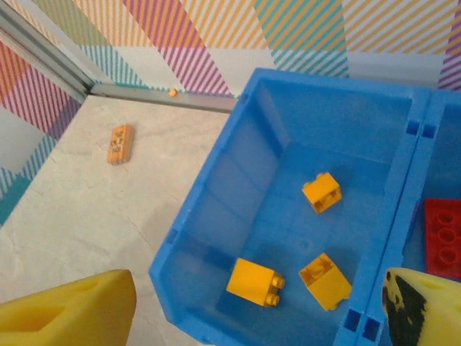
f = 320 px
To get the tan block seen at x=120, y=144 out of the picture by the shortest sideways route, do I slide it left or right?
left
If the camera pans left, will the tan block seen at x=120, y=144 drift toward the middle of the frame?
yes
